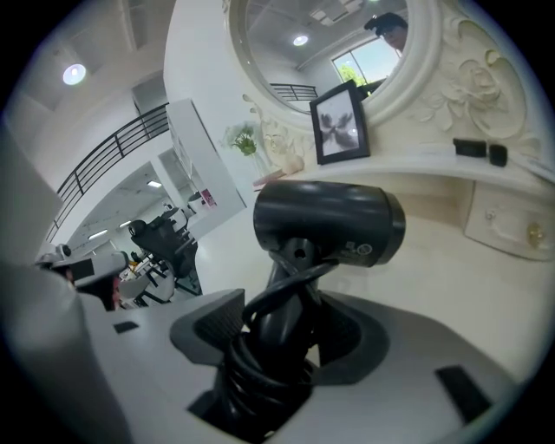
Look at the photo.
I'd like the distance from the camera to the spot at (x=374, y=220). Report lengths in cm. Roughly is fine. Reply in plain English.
Along the camera's viewing axis, the spot at (x=374, y=220) is 9 cm out.
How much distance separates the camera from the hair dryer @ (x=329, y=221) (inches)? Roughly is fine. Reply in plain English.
The z-distance from the camera to the hair dryer @ (x=329, y=221) is 4 in.
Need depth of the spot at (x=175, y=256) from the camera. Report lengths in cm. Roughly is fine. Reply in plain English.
Relative to the camera, the spot at (x=175, y=256) sits at a depth of 106 cm.
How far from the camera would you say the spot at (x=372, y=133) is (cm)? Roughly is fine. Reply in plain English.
Relative to the camera, the spot at (x=372, y=133) sits at a depth of 19 cm.
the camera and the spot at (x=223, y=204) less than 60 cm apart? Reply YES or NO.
NO.
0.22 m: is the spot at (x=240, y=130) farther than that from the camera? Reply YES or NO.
YES.
